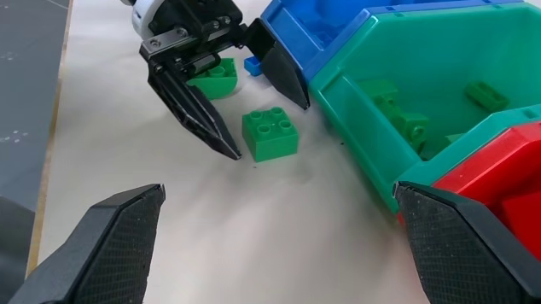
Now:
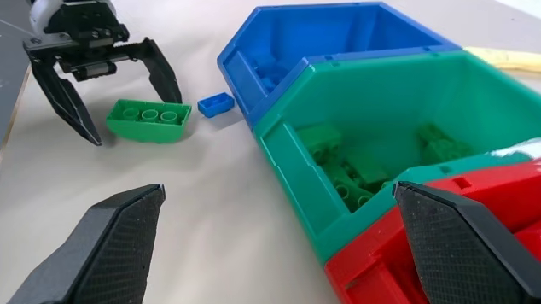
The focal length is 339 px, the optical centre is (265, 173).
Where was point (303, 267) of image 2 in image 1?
[368, 217]
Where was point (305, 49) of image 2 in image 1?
[351, 4]
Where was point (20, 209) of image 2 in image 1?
[84, 162]
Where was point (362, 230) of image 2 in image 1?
[440, 176]
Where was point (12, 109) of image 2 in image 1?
[58, 67]
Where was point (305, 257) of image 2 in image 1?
[369, 208]
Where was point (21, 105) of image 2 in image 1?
[67, 63]
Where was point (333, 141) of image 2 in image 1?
[390, 96]
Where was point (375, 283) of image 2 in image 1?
hidden
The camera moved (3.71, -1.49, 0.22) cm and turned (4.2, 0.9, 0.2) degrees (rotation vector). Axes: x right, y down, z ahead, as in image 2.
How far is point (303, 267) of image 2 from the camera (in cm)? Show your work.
Same point in image 1: (368, 217)
Lens distortion: small
Corrected for the turn = (368, 217) rotated by (-4.2, -0.9, -0.2) degrees = (364, 242)
Parallax in x = 364 - 303 = 61 px
Pixels from centre = 364 - 265 = 99 px
Depth = (focal length * move right - pixels from centre * move ahead) / parallax = (339 * 3.71 - 99 * 0.22) / 61 = (1257.69 - 21.78) / 61 = 1235.91 / 61 = 20.3 cm
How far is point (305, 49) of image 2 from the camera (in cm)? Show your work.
Same point in image 1: (351, 4)
Lens distortion: small
Corrected for the turn = (351, 4) rotated by (-4.2, -0.9, -0.2) degrees = (342, 34)
Parallax in x = 342 - 305 = 37 px
Pixels from centre = 342 - 265 = 77 px
Depth = (focal length * move right - pixels from centre * move ahead) / parallax = (339 * 3.71 - 77 * 0.22) / 37 = (1257.69 - 16.94) / 37 = 1240.75 / 37 = 33.5 cm
